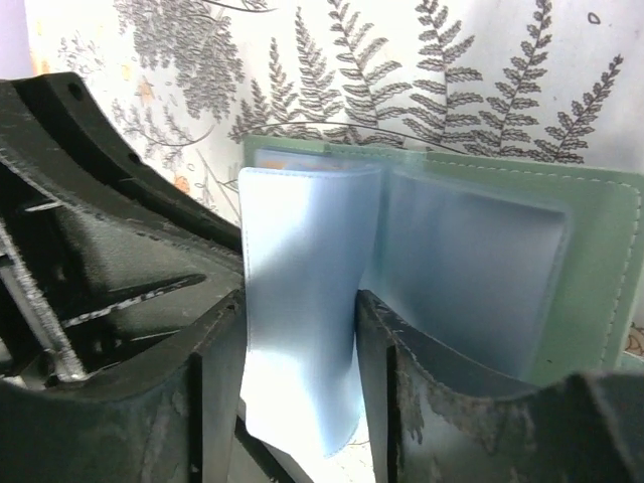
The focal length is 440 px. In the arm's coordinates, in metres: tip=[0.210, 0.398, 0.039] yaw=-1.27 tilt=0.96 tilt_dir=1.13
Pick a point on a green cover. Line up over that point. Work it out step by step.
Green cover: at (611, 198)
Spot straight below the gripper: (300, 299)
Offset right in the image ≈ 0.078 m
Offset up in the image ≈ 0.041 m
Image right, in the arm's axes = (cos(yaw), sin(yaw)) = (cos(-1.27), sin(-1.27)) = (0.296, -0.955)
Image up, in the arm's axes = (-sin(yaw), cos(yaw)) = (0.955, 0.296)
Move = offset right × image right + offset up × image up = 0.078 × (0.296, -0.955) + 0.041 × (0.955, 0.296) = (0.062, -0.062) m
Target = tip + move = (0.210, 0.398) + (0.062, -0.062) = (0.272, 0.336) m
Distance to move = √(0.062² + (-0.062)²) = 0.088 m
Lined up to begin with (within 0.02 m)? 0.088 ≥ 0.02, so no
